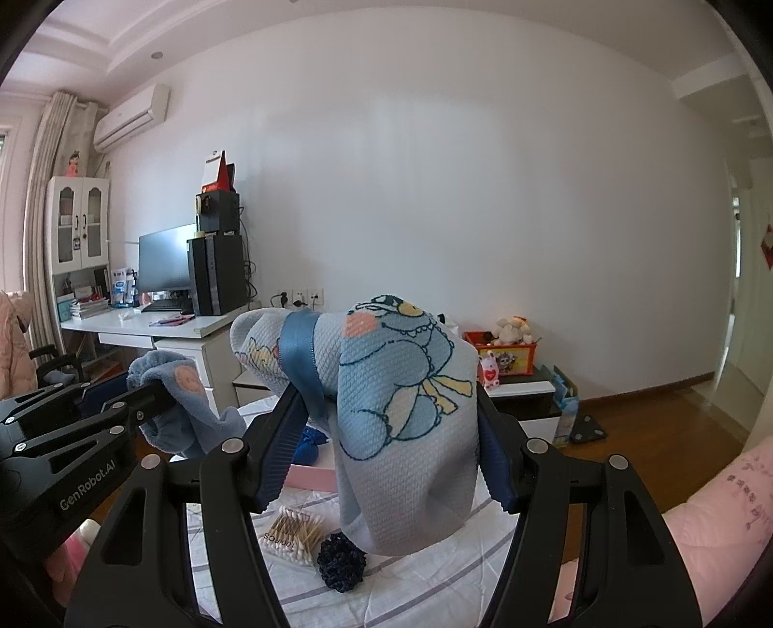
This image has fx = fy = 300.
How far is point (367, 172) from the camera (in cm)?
142.6
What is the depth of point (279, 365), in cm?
11.2
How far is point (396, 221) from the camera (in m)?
1.474
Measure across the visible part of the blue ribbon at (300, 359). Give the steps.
Physical size ≈ 3.5 cm
Edge pixels: (297, 311), (304, 400)
Size in pixels = sqrt((304 - 297)^2 + (400 - 311)^2) = 89 px
